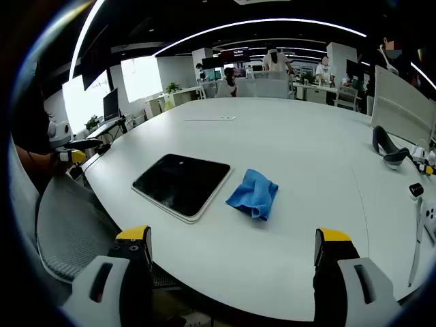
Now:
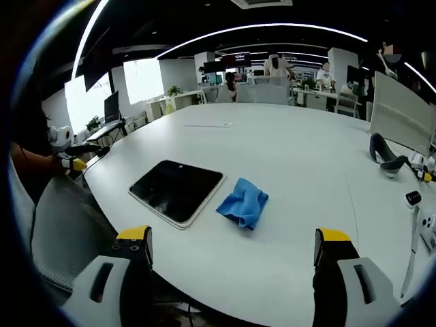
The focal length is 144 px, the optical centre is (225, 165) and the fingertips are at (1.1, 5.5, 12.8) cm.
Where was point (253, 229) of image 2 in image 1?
[266, 219]
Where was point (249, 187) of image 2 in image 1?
[259, 178]
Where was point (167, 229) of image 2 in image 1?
[175, 223]
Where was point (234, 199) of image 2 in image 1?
[244, 190]
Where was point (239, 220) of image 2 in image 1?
[252, 211]
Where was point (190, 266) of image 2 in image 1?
[199, 260]
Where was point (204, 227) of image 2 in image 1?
[213, 220]
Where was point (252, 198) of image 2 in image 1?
[263, 189]
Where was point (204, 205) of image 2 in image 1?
[213, 197]
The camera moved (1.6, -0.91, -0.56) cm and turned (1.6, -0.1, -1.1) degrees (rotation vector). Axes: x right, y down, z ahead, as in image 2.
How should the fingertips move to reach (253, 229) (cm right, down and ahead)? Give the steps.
Same point in image 1: (266, 219)
Lens distortion: too large to triangulate
Estimated depth ~ 19.4 cm
Right of the camera ~ 4.0 cm
Down from the camera ~ 9.3 cm
Offset = (right, down, depth) - fingertips = (4.0, 9.3, 19.4) - (1.1, 5.5, 12.8) = (2.9, 3.8, 6.6) cm
Would the fingertips close on that exact spot? no
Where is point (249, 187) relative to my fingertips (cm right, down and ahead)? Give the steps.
Same point in image 1: (259, 178)
Lens distortion: small
Corrected for the turn = (259, 178) rotated by (-1.6, 0.1, 1.1) degrees = (259, 183)
Disparity in x = 259 - 249 = 10 px
Pixels from centre = 259 - 225 = 34 px
Depth = (focal length * move right - pixels from centre * move ahead) / disparity = (144 * 1.6 - 34 * (-0.56)) / 10 = (230.4 - (-19.04)) / 10 = 249.44 / 10 = 24.9 cm
Right of the camera = (x - centre x) * depth / focal length = (249 - 225) * 24.9 / 144 = 4.1 cm
Down from the camera = (y - centre y) * depth / focal length = (187 - 165) * 24.9 / 144 = 3.8 cm
Offset = (right, down, depth) - fingertips = (4.1, 3.8, 24.9) - (1.1, 5.5, 12.8) = (3.0, -1.7, 12.1) cm
Would the fingertips close on that exact spot? no
